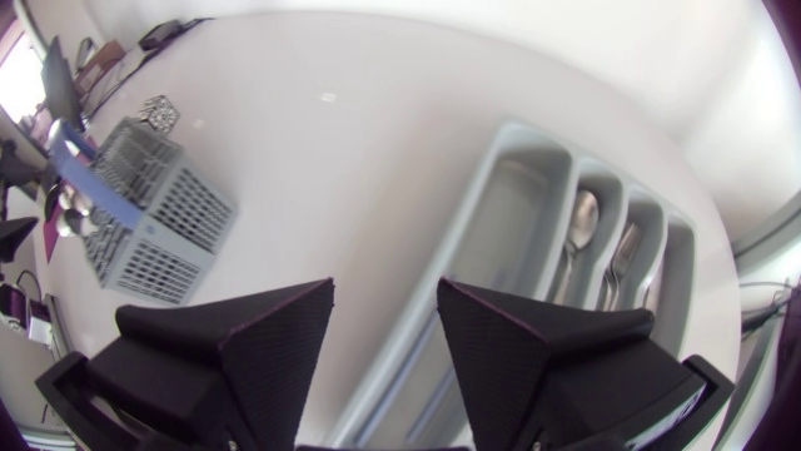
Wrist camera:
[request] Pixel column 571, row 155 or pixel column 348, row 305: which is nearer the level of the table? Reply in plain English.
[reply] The one that's lower is pixel column 348, row 305.
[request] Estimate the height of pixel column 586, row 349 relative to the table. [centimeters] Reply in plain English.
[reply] Pixel column 586, row 349 is 20.3 cm above the table.
